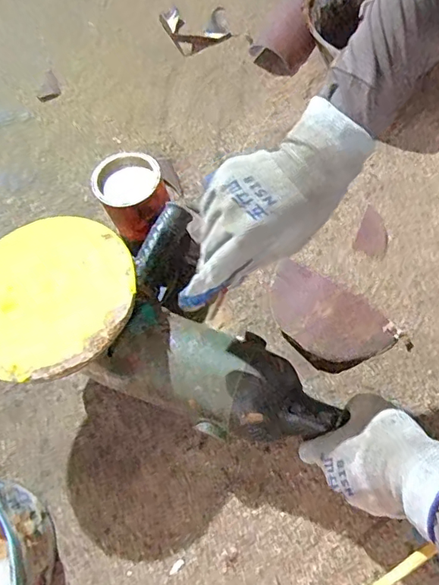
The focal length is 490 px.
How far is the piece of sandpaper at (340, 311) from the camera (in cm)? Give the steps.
Endpoints: (272, 276), (393, 346)
Real size ≈ 14.9 cm
Size in the image = √((393 − 272)² + (346 − 276)²) = 140 px
Distance = focal length × real size / size in the image = 490 × 14.9 / 140 = 52.1 cm
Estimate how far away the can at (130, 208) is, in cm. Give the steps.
Endpoints: (100, 162), (146, 235)
Real size ≈ 10.1 cm
Size in the image = √((146 − 100)² + (235 − 162)²) = 86 px
Distance = focal length × real size / size in the image = 490 × 10.1 / 86 = 57.5 cm
